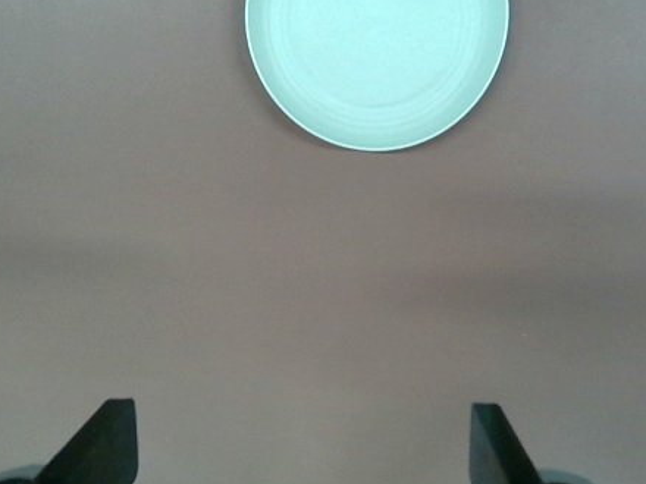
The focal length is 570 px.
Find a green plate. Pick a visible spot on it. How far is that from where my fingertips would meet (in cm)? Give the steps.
Where the fingertips would meet: at (308, 415), depth ≈ 16.4 cm
Green plate: at (376, 12), depth ≈ 50.1 cm
Forward = object depth − fingertip depth = 50.1 − 16.4 = 33.7 cm
Right of the fingertips ≈ 3.8 cm
Down from the fingertips ≈ -23.4 cm
Straight-line distance = √(forward² + right² + down²) = √(33.7² + 3.8² + (-23.4)²) = 41.2 cm
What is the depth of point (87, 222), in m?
0.556
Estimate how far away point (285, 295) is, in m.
0.576
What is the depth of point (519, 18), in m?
0.505
